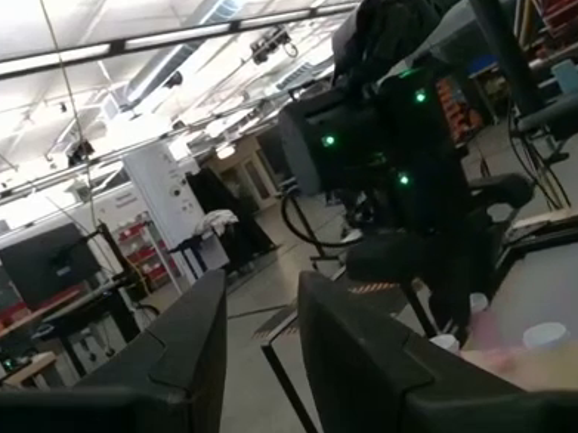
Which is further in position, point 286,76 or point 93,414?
point 286,76

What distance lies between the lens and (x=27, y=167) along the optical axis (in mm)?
4487

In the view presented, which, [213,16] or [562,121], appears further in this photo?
[213,16]

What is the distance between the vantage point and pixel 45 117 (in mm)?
4290

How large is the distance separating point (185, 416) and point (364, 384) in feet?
0.094

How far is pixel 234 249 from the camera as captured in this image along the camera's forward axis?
4.946 m

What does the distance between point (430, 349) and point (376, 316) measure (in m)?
0.012

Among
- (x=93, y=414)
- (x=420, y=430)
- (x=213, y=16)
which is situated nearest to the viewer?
(x=93, y=414)

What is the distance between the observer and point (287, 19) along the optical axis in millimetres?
4354

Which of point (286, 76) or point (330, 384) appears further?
point (286, 76)

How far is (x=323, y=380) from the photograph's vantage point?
0.290ft

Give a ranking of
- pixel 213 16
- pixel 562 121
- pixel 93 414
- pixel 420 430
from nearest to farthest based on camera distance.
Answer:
pixel 93 414, pixel 420 430, pixel 562 121, pixel 213 16

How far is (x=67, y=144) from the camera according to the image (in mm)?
4558

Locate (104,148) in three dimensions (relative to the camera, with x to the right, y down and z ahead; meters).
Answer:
(-1.844, -0.679, 4.561)

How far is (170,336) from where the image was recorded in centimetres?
7.1

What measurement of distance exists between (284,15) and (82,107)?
6.926ft

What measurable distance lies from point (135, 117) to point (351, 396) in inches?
191.62

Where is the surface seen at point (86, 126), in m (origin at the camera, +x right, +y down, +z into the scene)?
(-2.011, -0.898, 4.510)

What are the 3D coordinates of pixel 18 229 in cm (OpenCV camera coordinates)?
(-269.8, 13.6, 444.7)

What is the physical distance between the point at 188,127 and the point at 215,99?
0.410 metres

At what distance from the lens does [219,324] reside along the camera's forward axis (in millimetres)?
83

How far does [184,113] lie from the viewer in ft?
15.851

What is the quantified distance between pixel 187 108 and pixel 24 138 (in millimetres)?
1629
